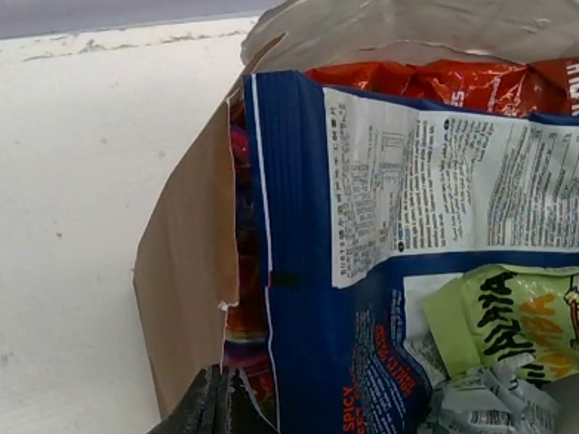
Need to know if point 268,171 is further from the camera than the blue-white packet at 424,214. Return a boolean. False
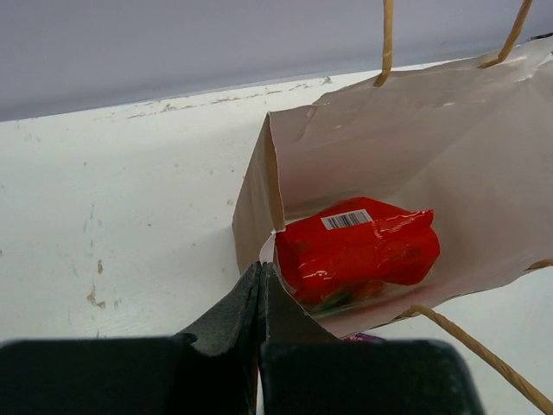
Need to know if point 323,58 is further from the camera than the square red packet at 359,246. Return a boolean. True
